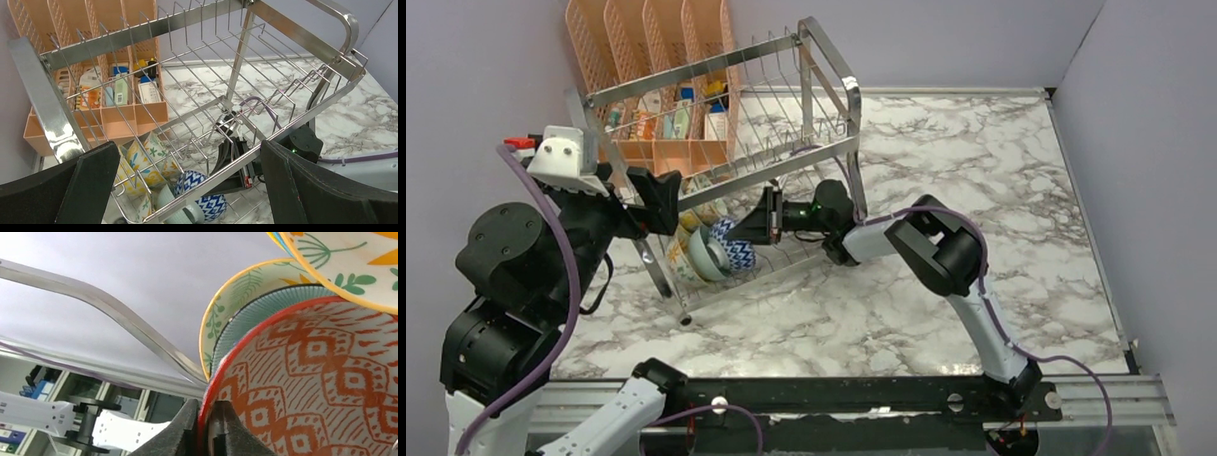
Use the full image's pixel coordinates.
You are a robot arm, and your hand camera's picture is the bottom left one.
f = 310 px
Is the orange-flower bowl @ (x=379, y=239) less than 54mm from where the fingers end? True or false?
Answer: False.
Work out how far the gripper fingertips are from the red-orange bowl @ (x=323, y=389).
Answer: 0.067m.
